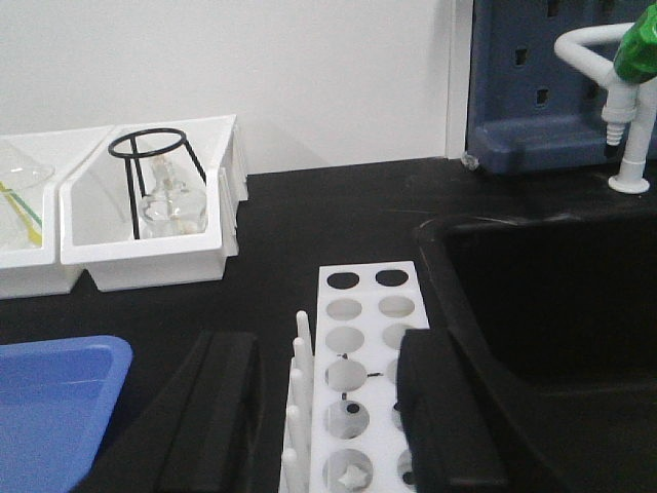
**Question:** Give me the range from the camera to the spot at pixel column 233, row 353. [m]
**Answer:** About 0.106 m.

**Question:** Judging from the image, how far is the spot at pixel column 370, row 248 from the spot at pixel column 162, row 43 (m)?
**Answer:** Straight line: 0.385 m.

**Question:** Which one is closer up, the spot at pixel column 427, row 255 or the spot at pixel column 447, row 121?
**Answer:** I'd say the spot at pixel column 427, row 255.

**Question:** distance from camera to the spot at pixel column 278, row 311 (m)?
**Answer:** 0.482 m from the camera.

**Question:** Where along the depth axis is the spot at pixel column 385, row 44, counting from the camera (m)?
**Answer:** Approximately 0.673 m.

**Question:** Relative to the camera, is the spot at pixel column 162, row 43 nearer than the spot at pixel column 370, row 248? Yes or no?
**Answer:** no

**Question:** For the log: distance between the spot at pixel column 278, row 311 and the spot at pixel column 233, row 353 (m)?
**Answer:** About 0.380 m, straight-line.

